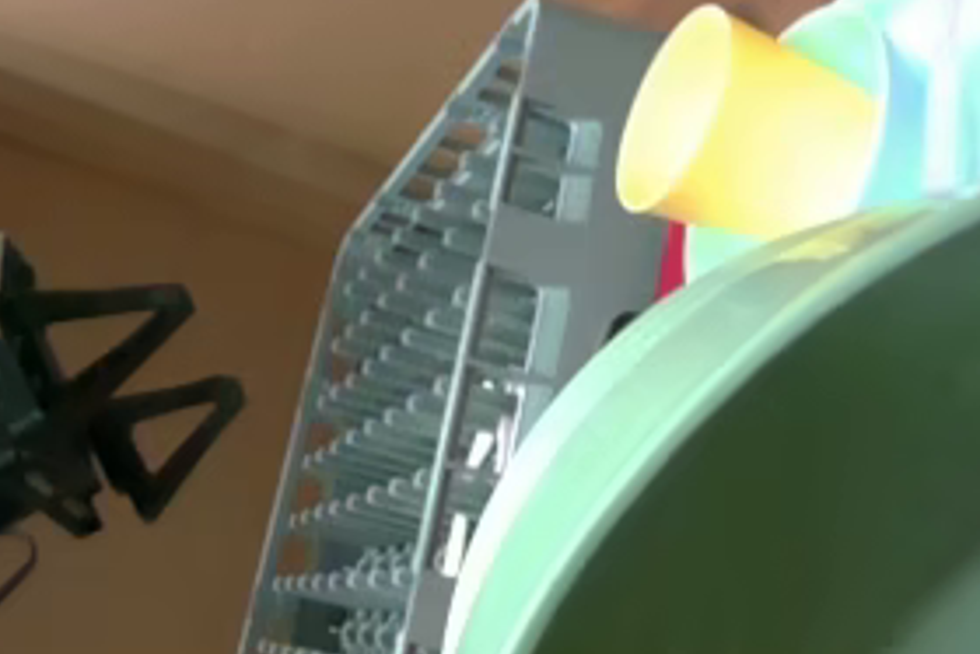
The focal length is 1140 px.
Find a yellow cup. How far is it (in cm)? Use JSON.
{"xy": [750, 131], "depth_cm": 36.9}
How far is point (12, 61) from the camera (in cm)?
115.1
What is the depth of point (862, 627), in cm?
14.0
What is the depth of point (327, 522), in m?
0.811
